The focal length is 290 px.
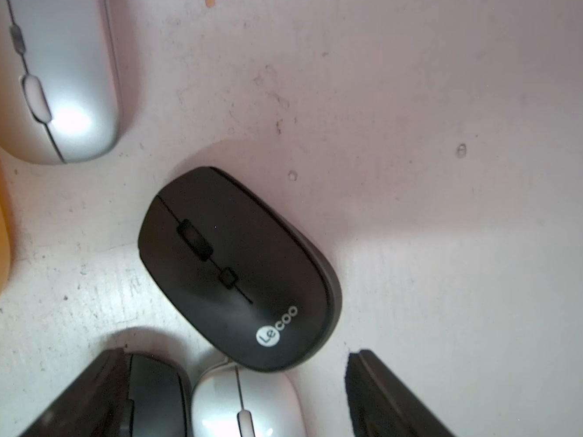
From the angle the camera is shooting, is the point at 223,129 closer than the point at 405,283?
Yes

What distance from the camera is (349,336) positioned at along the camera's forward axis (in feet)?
0.549

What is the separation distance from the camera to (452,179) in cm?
15.4

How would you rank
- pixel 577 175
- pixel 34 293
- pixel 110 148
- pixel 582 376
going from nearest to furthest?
pixel 110 148 < pixel 34 293 < pixel 577 175 < pixel 582 376

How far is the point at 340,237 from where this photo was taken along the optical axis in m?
0.151

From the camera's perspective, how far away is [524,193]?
0.162 meters

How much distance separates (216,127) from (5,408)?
18.5 centimetres

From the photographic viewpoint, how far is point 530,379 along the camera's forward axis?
0.637ft

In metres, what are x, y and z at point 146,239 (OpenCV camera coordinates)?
(-0.062, 0.008, 0.118)

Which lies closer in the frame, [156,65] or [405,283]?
[156,65]

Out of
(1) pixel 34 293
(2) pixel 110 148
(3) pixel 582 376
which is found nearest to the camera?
(2) pixel 110 148

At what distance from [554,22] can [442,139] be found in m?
0.062

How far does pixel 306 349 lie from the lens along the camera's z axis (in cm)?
12.7

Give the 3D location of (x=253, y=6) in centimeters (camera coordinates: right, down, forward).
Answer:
(-1.6, -8.2, 11.7)

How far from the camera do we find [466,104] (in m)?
0.145

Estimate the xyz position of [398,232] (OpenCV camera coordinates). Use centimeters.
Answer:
(5.0, 0.6, 15.6)

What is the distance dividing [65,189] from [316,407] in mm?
171

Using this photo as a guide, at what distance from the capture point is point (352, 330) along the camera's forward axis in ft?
0.546

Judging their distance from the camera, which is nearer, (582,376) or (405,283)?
(405,283)

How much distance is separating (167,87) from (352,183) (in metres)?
0.093

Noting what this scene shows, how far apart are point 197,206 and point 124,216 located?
0.138 feet

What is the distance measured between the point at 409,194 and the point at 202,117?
4.07 inches

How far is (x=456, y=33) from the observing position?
136mm
